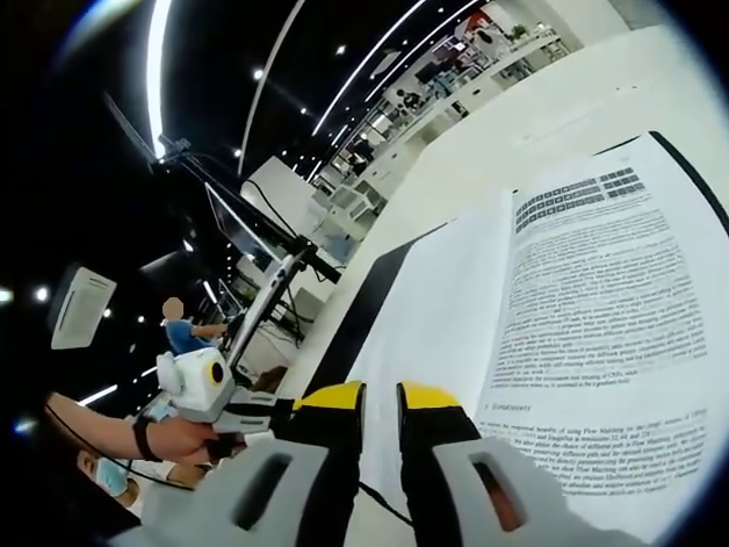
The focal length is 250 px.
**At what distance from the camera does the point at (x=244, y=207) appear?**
about 0.574 m

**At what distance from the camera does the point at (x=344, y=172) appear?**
about 5.054 m

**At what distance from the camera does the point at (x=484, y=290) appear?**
about 0.178 m

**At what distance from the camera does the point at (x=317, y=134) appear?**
about 4.878 m

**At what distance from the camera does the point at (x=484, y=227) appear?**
about 0.233 m

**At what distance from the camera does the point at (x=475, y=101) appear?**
about 1.555 m

